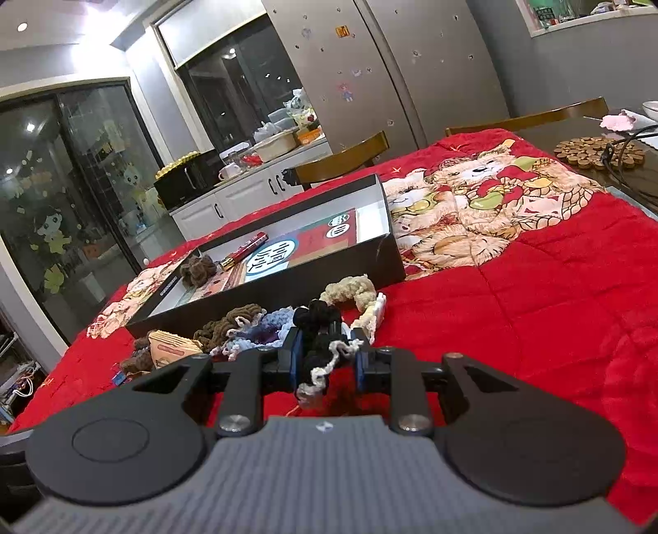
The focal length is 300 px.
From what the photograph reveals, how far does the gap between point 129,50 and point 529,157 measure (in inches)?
121.25

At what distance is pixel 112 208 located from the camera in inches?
68.50

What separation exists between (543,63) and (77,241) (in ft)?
8.380

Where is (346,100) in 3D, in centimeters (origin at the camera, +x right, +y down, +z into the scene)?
(10.1, -74.8, 129.3)

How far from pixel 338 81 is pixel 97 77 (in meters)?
1.966

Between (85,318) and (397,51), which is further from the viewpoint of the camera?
(85,318)

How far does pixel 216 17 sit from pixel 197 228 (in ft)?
5.662

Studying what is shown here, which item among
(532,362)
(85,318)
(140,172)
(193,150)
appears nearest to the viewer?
(532,362)

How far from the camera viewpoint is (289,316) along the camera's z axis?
0.776 feet

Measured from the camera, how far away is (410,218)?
33.5 cm

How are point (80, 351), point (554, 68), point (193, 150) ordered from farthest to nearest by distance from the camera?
point (193, 150), point (554, 68), point (80, 351)

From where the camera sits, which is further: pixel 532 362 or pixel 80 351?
pixel 80 351

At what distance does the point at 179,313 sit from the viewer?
280mm

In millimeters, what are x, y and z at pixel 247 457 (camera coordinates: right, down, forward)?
(-14, 35, 46)

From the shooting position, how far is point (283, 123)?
2015mm

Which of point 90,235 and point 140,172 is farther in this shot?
point 140,172

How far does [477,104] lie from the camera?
118.8 centimetres

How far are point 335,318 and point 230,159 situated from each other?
227.2cm

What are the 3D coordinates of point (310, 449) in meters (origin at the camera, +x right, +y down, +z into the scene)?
(-0.003, 0.035, 0.049)

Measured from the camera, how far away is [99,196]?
5.348 feet

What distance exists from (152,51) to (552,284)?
295.1 cm

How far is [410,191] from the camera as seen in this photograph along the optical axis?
41.2 cm

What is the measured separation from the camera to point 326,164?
3.940 feet
